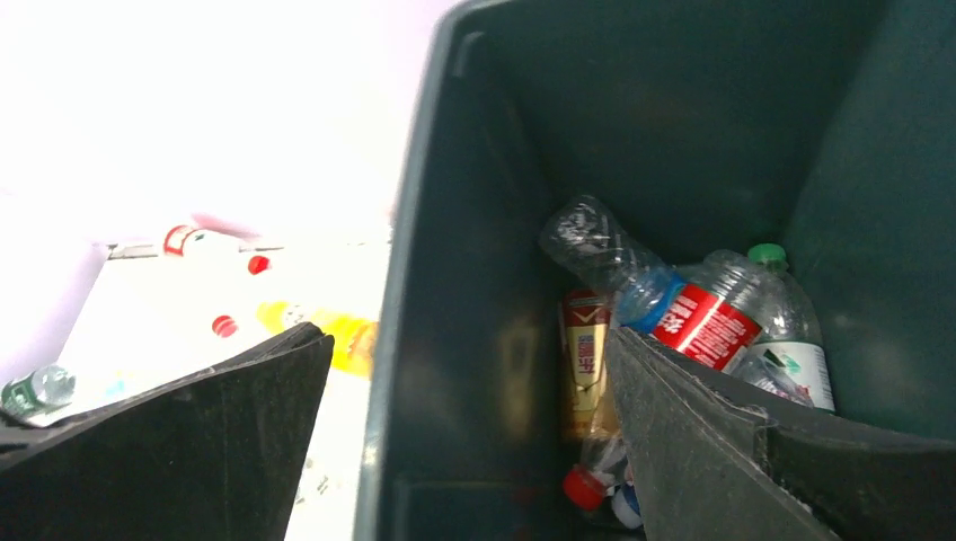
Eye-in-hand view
If one sentence says the dark green bin at (x=748, y=117) is not left of centre and another says the dark green bin at (x=748, y=117) is not right of centre, which sentence is correct, the second or the first? -> The first
If the photo were rotated a quarter turn counterclockwise, would the dark green bin at (x=748, y=117) end up nearer the top or bottom? -> Top
